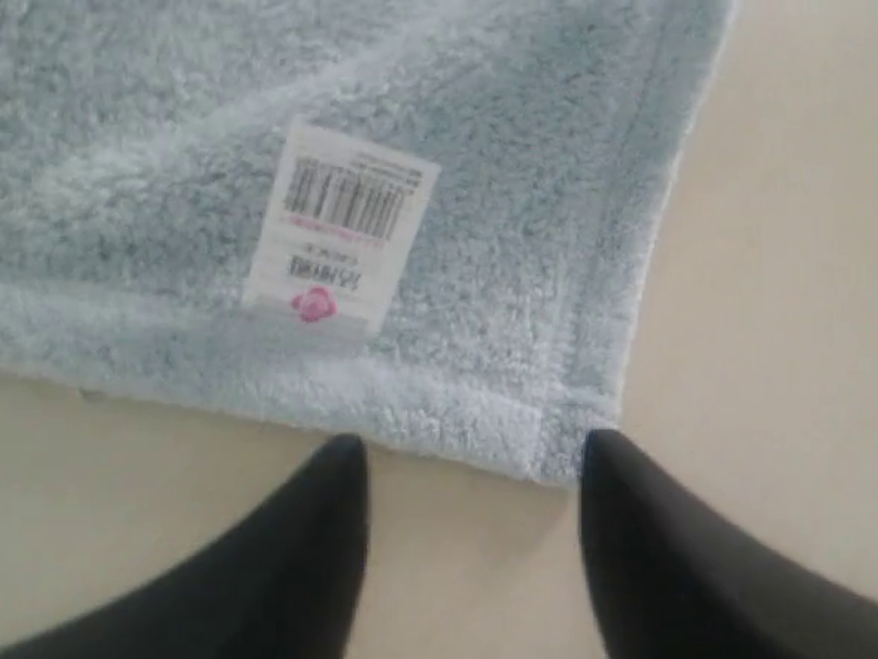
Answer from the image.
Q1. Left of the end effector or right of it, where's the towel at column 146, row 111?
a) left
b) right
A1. a

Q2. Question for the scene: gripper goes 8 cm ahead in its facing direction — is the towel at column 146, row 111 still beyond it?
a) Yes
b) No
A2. b

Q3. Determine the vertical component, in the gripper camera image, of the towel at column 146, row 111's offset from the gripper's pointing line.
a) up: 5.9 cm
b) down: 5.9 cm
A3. a

